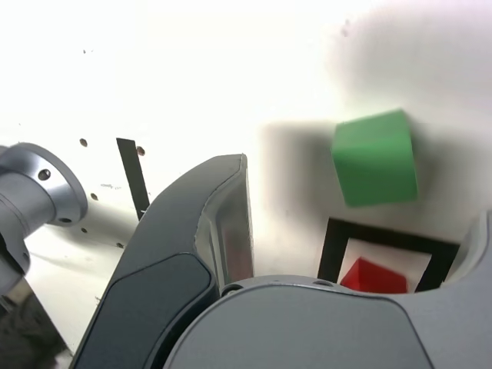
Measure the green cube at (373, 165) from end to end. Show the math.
Physical size ≈ 5.3 cm
Opposite edges: (367, 117), (379, 203)
Apparent size = √((379 − 367)² + (203 − 117)²) = 87 px
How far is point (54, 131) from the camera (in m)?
0.287
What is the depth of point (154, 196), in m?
0.290
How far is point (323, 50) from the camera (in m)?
0.175
